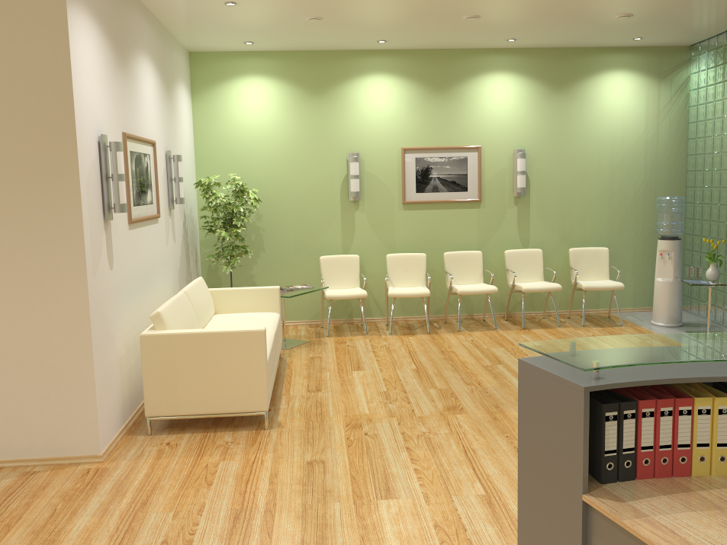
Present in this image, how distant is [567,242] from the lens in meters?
8.63

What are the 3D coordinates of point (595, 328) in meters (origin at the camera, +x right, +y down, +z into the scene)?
(2.71, 0.65, 7.92)

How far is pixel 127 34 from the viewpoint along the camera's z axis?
211 inches

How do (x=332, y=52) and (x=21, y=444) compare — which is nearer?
(x=21, y=444)

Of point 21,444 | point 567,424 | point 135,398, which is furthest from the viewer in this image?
point 135,398

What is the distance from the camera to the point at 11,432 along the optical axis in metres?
4.33

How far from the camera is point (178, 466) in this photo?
428 centimetres

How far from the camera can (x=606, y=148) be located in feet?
27.9

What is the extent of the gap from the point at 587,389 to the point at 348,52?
6.73 meters

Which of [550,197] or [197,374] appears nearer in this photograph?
[197,374]

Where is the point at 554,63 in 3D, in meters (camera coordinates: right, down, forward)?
(2.35, -2.58, 8.33)

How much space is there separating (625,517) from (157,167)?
17.2 feet

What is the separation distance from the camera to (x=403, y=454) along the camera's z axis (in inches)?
173

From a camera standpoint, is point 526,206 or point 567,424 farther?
point 526,206

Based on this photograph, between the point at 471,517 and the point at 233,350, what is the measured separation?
2.07 meters

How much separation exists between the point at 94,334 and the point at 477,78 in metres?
5.75

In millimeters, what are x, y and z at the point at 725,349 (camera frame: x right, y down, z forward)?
(1276, 271, 2386)

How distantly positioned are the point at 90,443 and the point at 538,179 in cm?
616

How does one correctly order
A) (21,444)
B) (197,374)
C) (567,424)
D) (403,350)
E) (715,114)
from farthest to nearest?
(715,114) → (403,350) → (197,374) → (21,444) → (567,424)

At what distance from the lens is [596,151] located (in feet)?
27.9

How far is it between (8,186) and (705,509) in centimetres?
402

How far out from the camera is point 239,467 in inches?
167

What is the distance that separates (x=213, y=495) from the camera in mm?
3871
